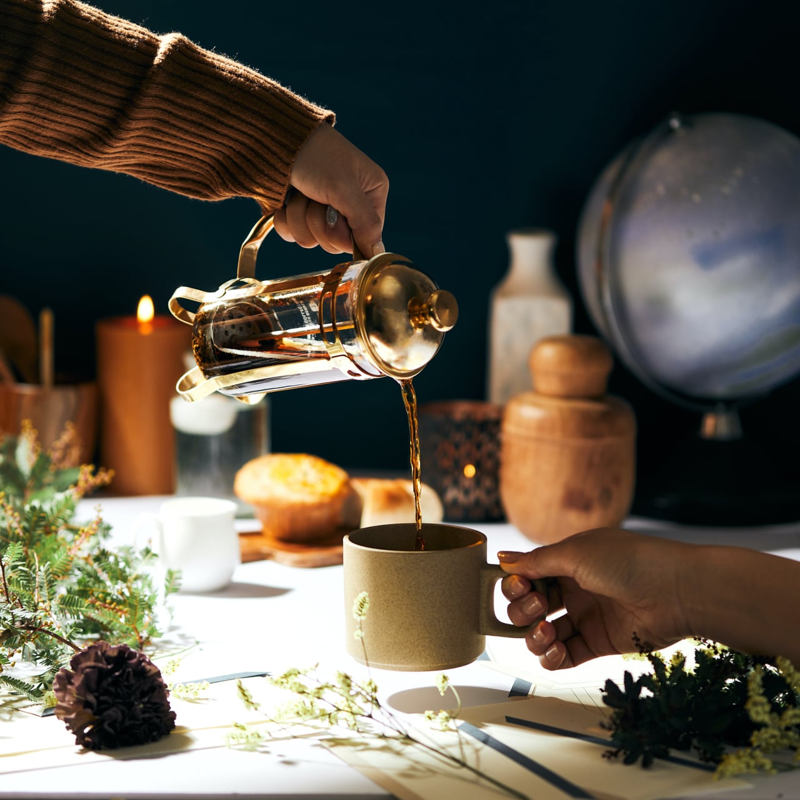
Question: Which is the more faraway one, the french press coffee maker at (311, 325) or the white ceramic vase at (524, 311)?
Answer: white ceramic vase

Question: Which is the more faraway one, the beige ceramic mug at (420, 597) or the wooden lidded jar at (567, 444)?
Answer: wooden lidded jar

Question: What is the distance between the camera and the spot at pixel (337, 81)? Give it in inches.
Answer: 64.1

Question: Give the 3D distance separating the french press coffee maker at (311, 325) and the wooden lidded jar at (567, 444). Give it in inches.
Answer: 15.1

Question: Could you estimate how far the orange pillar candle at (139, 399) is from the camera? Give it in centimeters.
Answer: 155.0

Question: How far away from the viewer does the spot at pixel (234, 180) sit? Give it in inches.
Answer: 47.3

